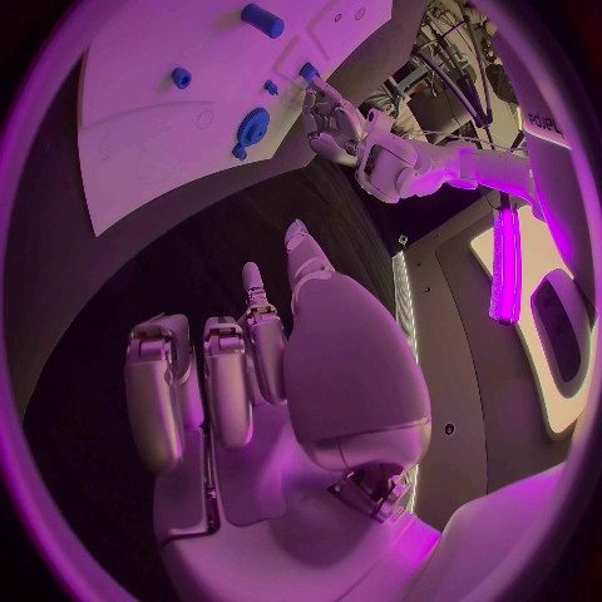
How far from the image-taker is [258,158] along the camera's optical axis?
325mm

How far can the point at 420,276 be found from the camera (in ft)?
5.884

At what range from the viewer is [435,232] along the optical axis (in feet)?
6.412

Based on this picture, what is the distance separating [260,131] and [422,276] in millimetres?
2271

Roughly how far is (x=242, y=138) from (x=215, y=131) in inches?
2.18

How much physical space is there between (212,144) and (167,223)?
0.136m

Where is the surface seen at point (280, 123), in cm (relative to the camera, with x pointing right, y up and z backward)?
(-3.3, 28.6, -26.7)

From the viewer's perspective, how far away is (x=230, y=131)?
0.187 meters

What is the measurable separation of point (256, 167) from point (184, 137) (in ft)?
0.856

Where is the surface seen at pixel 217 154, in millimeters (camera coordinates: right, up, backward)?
(-123, 182, -208)

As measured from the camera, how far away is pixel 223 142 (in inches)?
7.72

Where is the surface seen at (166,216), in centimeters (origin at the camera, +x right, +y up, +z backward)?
(-21.4, 11.2, -21.5)

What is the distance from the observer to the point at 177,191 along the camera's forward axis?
0.201 meters

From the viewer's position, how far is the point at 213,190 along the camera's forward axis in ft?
0.955

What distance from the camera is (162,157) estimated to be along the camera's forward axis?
0.417 feet

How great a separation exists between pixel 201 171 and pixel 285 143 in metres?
0.269

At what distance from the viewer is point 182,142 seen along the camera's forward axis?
0.446 feet

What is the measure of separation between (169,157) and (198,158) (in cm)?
5.3
